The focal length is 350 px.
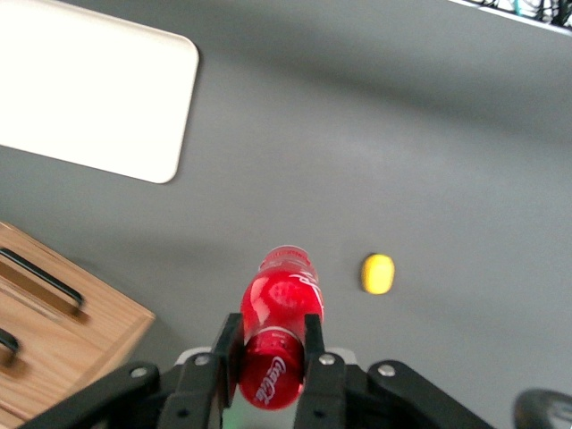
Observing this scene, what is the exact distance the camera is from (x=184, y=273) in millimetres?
677

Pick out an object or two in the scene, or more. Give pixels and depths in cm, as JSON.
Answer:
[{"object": "glossy red plastic coke bottle", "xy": [274, 331], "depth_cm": 13.9}]

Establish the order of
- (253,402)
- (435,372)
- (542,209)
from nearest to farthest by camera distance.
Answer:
(253,402) < (542,209) < (435,372)

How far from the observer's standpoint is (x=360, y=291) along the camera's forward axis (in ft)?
2.28

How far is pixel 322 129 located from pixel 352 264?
10.58 inches

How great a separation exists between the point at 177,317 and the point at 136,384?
642 millimetres

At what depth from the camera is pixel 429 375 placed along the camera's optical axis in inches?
28.82

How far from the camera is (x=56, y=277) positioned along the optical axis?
1.980ft

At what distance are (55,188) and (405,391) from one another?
2.402ft

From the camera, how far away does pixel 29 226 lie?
0.65 m

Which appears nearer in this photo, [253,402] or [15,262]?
[253,402]

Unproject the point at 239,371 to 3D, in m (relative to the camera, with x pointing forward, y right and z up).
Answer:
(0.137, -0.020, -0.063)

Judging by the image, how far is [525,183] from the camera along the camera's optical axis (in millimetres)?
668

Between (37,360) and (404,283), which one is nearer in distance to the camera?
(37,360)

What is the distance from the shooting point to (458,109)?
641 millimetres

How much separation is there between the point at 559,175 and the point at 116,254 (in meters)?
0.88

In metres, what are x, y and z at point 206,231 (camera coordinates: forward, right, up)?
(0.664, -0.162, -0.031)

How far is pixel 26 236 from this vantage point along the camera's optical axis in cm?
64.7
